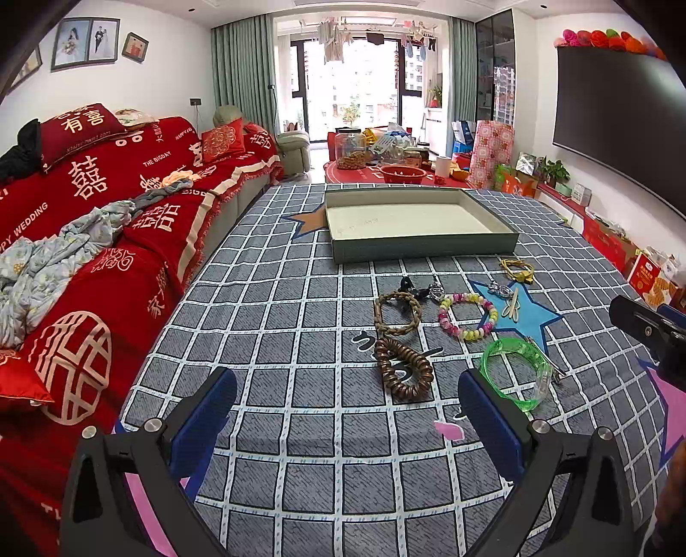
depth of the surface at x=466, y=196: 48 centimeters
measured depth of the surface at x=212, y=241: 115 centimeters
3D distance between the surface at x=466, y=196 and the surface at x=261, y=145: 201 centimeters
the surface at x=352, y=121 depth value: 406 centimeters
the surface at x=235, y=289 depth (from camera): 31 centimeters
